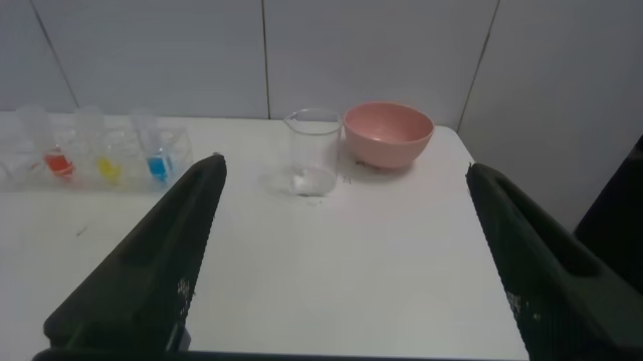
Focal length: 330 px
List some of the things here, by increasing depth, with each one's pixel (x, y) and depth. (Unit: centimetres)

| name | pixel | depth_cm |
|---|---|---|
| clear glass beaker | [314, 135] | 43.2 |
| plastic test tube | [89, 121] | 43.4 |
| plastic test tube | [35, 122] | 43.6 |
| plastic test tube | [160, 165] | 46.4 |
| clear test tube rack | [22, 167] | 53.6 |
| pink bowl | [381, 134] | 60.4 |

